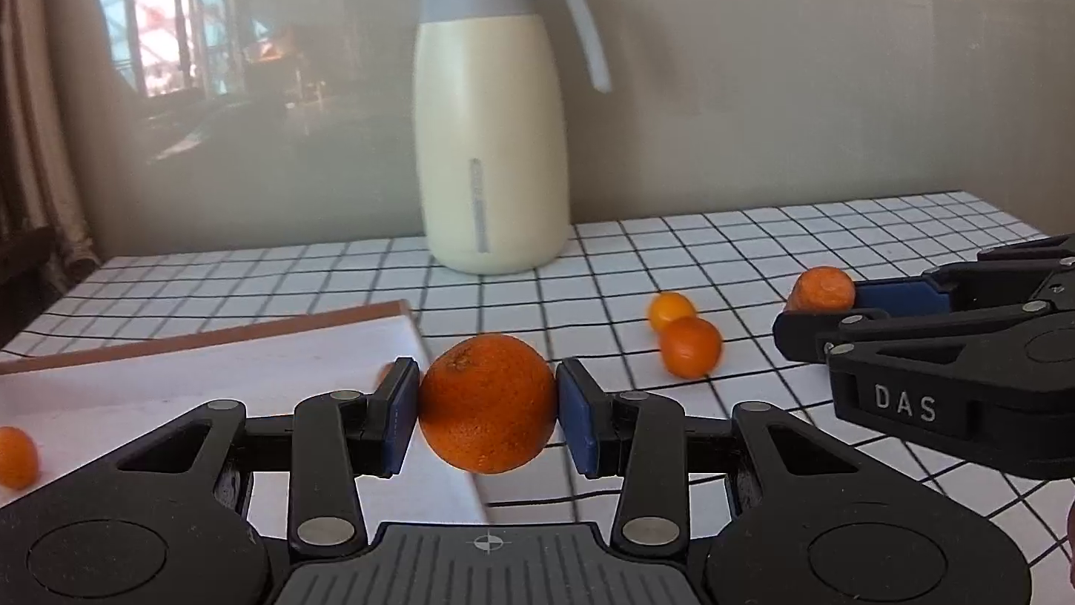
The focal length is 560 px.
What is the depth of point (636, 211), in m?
0.608
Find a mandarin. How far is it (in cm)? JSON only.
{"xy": [487, 397], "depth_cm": 12.9}
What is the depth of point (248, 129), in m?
0.585
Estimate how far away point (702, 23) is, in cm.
53.6
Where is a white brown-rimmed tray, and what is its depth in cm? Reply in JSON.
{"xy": [87, 403], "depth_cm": 30.7}
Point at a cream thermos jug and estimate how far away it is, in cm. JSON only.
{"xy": [491, 145], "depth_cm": 44.0}
